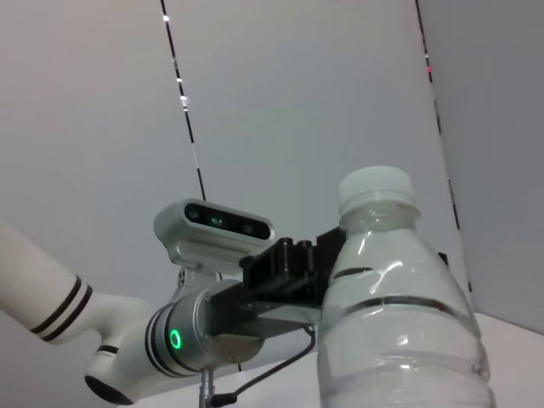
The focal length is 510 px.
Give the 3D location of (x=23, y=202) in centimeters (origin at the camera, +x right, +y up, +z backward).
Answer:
(-36.8, 0.4, -75.2)

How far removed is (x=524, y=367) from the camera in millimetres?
627

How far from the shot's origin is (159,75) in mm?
780

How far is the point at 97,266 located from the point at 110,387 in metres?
0.348

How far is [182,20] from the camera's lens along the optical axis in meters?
0.784

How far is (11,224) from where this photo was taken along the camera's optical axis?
0.750 m

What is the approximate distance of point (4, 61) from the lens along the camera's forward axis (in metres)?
0.742

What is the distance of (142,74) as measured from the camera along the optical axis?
2.544 ft

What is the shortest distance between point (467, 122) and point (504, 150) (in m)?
0.087

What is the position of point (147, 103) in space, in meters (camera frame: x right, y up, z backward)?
(-0.196, 0.154, -0.778)

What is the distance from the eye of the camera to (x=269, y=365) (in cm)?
81.0

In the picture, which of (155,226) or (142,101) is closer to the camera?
(155,226)

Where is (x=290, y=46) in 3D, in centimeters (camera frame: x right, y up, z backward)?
(2.0, 24.9, -81.0)

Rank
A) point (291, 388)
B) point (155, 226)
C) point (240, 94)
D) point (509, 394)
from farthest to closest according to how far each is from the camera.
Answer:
point (240, 94) → point (291, 388) → point (509, 394) → point (155, 226)

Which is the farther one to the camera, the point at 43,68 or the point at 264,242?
the point at 43,68

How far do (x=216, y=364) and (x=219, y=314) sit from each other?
4.7 centimetres

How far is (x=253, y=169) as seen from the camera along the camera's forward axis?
2.647 feet

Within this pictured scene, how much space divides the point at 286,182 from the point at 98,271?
1.034ft

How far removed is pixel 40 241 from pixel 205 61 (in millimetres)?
362

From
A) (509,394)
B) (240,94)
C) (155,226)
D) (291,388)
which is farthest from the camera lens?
(240,94)

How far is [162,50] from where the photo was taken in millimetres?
780

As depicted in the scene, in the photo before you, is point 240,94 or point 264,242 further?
point 240,94

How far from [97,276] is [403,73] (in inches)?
22.65
